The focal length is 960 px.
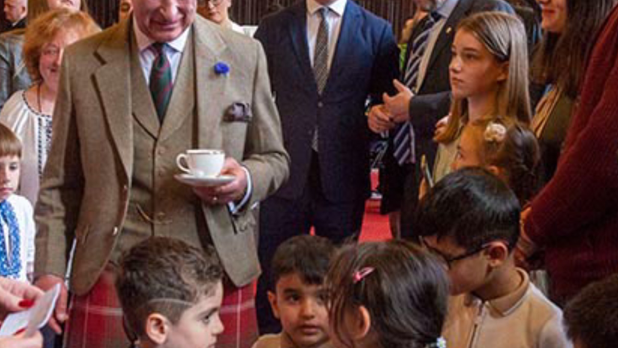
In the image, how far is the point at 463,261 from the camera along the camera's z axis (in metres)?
2.15

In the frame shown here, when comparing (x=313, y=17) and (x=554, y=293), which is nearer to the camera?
(x=554, y=293)

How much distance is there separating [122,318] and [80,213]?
0.93 ft

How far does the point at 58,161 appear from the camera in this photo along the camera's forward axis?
2.44m

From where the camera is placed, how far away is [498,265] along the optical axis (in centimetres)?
217

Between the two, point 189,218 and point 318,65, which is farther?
point 318,65

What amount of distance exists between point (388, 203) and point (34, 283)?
2.15 m

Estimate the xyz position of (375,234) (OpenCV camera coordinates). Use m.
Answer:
(0.48, 0.44, 6.97)

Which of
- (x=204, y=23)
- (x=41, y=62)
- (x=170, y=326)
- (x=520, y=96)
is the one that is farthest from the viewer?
(x=41, y=62)

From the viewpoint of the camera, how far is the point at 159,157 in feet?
7.79

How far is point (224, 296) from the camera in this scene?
245 centimetres

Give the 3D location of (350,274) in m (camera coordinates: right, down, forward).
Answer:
(0.08, 0.19, 1.85)

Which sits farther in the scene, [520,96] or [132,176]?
[520,96]

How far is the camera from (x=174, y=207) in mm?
2383

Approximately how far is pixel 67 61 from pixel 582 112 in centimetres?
126

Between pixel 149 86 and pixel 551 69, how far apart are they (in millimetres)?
1221

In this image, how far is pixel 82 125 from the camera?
239 cm

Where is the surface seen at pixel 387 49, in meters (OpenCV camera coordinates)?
(0.34, -0.55, 4.21)

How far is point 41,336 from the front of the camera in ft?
4.50

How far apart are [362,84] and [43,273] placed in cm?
207

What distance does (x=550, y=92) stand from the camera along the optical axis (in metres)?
2.84

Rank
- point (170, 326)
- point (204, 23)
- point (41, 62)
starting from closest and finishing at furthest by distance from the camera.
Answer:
point (170, 326) < point (204, 23) < point (41, 62)

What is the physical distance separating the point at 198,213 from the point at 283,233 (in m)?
1.69
